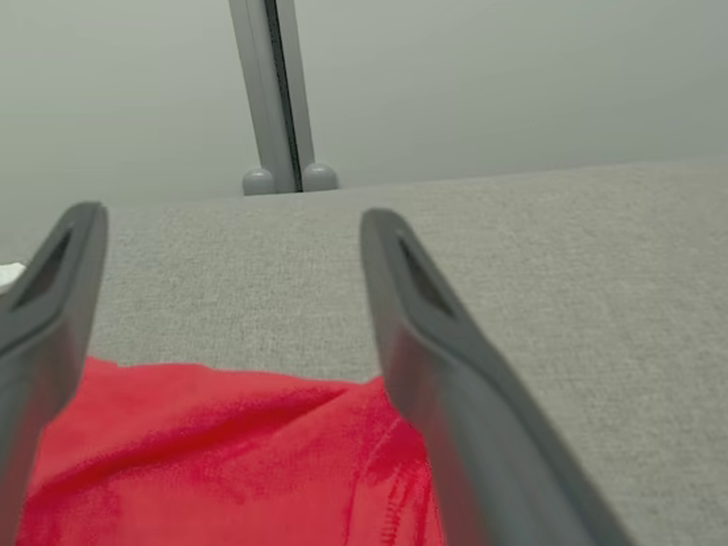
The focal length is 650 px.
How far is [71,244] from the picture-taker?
8.8 centimetres

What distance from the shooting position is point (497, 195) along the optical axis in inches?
16.35

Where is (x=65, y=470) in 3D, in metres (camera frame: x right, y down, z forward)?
(-0.108, 0.073, 0.228)

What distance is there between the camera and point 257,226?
40.5 cm

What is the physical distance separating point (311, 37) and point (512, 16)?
0.639 ft

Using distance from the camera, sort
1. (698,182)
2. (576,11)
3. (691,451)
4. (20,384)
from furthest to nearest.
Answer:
(576,11), (698,182), (691,451), (20,384)

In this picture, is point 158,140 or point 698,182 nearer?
point 698,182

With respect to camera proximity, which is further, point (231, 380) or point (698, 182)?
point (698, 182)

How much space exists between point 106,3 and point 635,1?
51.9 centimetres

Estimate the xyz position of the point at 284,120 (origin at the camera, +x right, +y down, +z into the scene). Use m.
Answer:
(-0.088, -0.170, 0.703)

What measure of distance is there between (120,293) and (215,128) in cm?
39.5

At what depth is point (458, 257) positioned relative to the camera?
356 millimetres

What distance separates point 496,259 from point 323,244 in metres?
0.095

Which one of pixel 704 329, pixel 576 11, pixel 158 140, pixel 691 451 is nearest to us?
pixel 691 451

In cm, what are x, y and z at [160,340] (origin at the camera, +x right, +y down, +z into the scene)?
(-10.0, 3.4, 31.0)

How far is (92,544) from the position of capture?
0.221 m

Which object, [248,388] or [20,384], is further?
[248,388]

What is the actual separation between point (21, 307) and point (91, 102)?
685 millimetres

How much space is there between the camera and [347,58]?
0.654 metres

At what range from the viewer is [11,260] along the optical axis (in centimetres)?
39.0

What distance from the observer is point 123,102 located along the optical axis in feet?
2.223

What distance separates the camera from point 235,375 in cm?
27.0

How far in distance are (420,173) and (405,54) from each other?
13.8 cm
